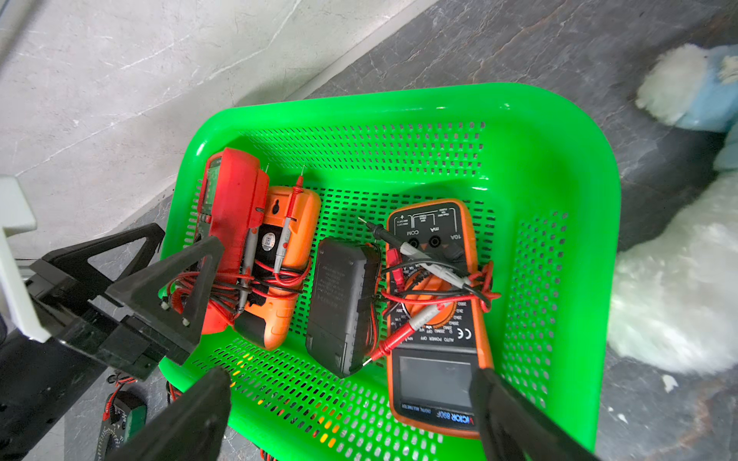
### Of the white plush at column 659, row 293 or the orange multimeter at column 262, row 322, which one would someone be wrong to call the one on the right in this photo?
The orange multimeter.

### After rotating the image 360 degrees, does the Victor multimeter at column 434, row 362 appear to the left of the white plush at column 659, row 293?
Yes.

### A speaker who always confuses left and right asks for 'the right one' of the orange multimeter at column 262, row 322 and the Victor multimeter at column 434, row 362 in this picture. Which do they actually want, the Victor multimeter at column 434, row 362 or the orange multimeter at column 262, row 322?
The orange multimeter.

